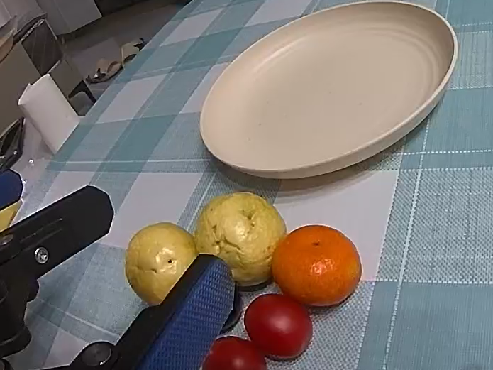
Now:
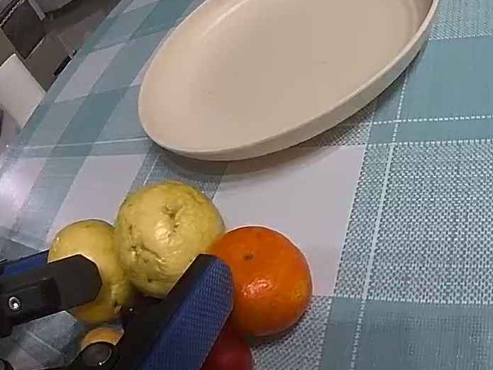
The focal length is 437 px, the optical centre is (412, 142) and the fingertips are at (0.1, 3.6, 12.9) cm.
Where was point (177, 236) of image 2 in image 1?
[253, 232]
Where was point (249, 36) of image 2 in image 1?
[292, 78]
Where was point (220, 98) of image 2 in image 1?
[270, 128]
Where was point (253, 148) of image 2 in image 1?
[307, 170]
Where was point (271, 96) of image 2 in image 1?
[316, 130]
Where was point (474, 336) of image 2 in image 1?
[483, 307]
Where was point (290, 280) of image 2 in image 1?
[346, 263]
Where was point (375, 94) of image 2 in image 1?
[406, 132]
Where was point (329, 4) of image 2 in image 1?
[362, 55]
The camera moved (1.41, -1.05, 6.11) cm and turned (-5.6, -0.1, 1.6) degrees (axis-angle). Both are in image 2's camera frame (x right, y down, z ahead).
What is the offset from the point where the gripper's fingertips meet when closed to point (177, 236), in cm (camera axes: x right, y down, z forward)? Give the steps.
In image 1: (253, 232)
Lens distortion: too large to triangulate
Depth by eye ≈ 15.2 cm
Right of the camera ≈ -9.3 cm
Down from the camera ≈ 3.7 cm
From the fingertips = (right, down, depth) − fingertips = (-9.3, 3.7, 15.2) − (0.1, 3.6, 12.9) = (-9.4, 0.1, 2.3) cm
If I closed now, would that point be between the fingertips? no
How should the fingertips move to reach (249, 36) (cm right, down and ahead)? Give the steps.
In image 1: (292, 78)
Lens distortion: too large to triangulate
Depth by eye ≈ 30.3 cm
Right of the camera ≈ -12.2 cm
Down from the camera ≈ -7.9 cm
From the fingertips = (right, down, depth) − fingertips = (-12.2, -7.9, 30.3) − (0.1, 3.6, 12.9) = (-12.3, -11.5, 17.4) cm
If I closed now, would that point be between the fingertips? no
